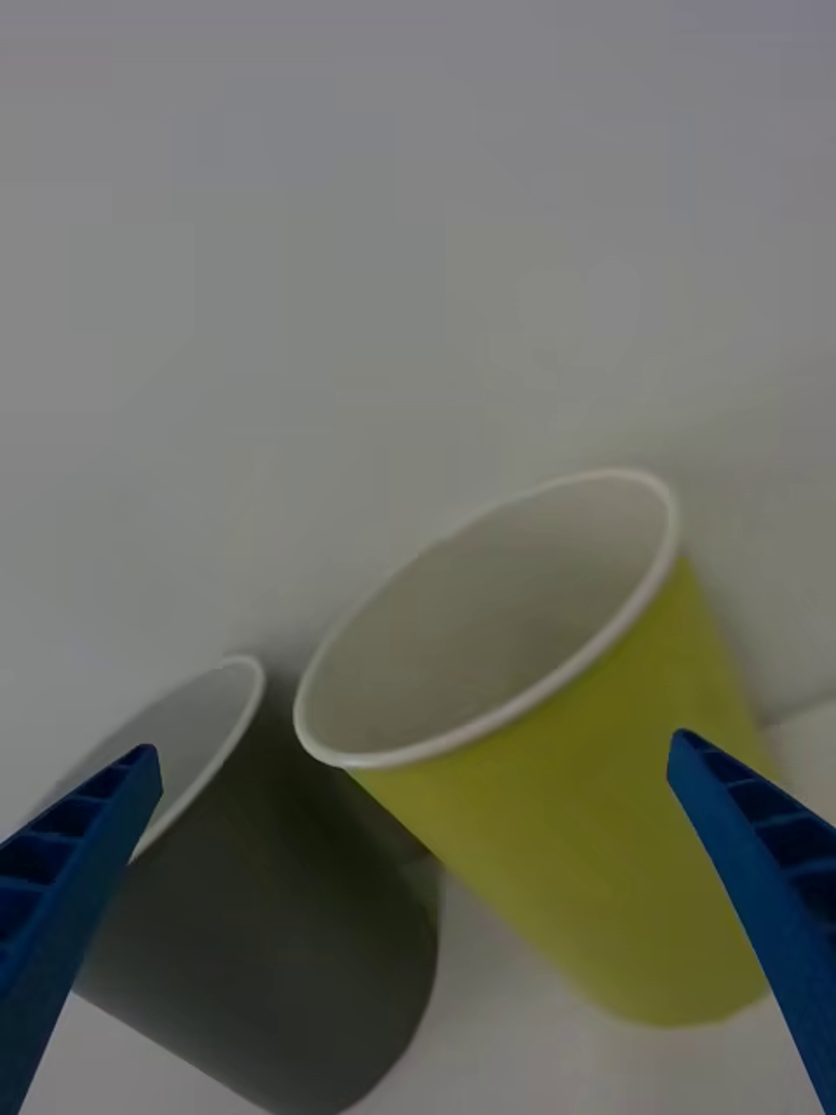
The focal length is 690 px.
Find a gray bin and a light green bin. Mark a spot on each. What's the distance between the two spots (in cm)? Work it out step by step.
Gray bin: at (262, 941), depth ≈ 36.1 cm
Light green bin: at (575, 837), depth ≈ 27.4 cm
Gap across the image ≈ 17.2 cm
Depth gap = 36.1 − 27.4 = 8.7 cm
Total distance = √(gap across the image² + depth gap²) = √(17.2² + 8.7²) = 19.3 cm
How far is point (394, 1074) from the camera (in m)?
0.402
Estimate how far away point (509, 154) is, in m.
0.332
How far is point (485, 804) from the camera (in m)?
0.264
